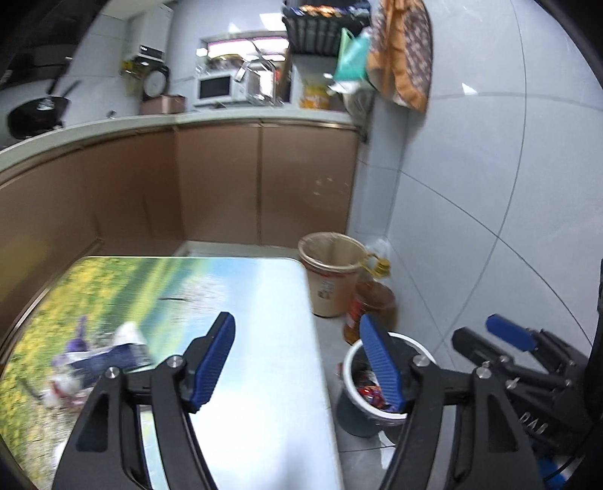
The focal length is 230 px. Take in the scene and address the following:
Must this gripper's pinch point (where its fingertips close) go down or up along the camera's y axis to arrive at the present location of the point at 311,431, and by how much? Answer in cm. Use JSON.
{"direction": "down", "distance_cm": 15.5}

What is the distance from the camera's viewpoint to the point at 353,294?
776mm

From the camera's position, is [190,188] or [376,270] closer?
[376,270]

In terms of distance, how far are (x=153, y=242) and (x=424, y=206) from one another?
111.0 centimetres

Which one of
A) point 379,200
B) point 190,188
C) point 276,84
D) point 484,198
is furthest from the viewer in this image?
point 276,84

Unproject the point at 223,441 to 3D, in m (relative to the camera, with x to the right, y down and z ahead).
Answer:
(-0.078, 0.196, 0.171)

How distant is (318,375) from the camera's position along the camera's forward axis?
25.7 cm

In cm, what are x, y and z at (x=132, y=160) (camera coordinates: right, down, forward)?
(-64.8, -36.3, 67.8)

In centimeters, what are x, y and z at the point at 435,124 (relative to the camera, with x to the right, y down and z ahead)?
(42.2, -39.6, 53.7)

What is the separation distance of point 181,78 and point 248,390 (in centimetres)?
191.4

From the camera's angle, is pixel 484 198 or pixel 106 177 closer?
pixel 484 198

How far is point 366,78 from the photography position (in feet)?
1.997

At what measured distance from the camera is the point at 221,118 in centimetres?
90.4

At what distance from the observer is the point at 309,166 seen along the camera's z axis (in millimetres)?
1025

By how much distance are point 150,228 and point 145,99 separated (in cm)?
104.2

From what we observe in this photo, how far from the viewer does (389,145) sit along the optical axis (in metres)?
0.791

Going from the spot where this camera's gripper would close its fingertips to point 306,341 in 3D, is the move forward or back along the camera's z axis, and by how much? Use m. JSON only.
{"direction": "forward", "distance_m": 0.172}

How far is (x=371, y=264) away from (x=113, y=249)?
0.934 meters

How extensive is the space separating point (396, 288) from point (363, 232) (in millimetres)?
296

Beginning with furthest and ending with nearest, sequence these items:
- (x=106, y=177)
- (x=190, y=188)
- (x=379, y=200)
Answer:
1. (x=190, y=188)
2. (x=379, y=200)
3. (x=106, y=177)

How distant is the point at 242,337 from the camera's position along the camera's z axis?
30.0 centimetres

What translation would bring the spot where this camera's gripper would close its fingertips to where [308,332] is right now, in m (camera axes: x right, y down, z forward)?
(0.014, 0.078, 0.186)

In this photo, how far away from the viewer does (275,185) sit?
3.538 ft

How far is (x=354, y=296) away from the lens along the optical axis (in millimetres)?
765

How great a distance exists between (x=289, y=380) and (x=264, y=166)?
3.199 feet

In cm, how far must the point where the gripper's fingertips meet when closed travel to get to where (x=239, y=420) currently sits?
17.3

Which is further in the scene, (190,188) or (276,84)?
(276,84)
